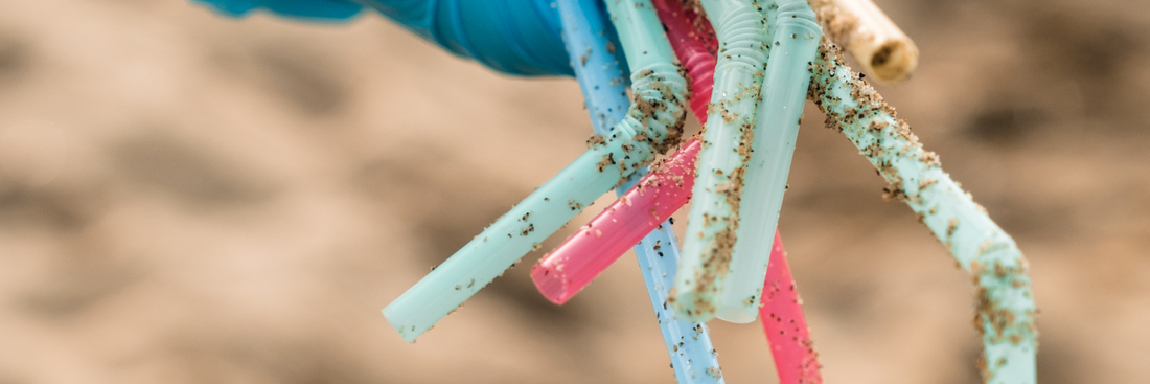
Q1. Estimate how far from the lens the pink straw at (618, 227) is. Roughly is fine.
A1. approx. 10 cm

